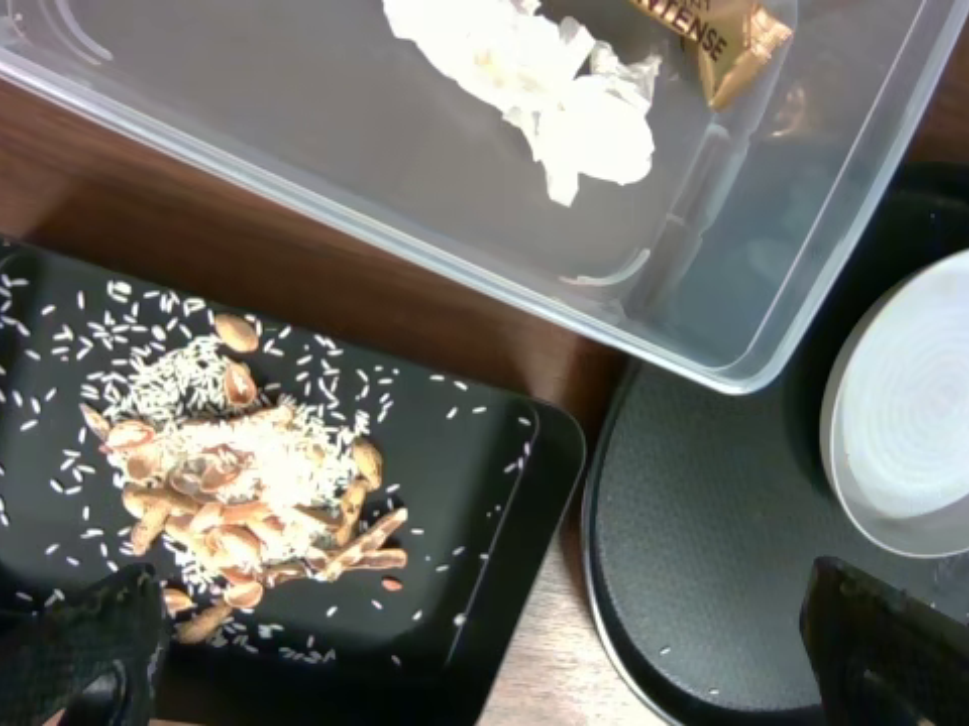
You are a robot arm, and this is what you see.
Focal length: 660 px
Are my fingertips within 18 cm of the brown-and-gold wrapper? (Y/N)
N
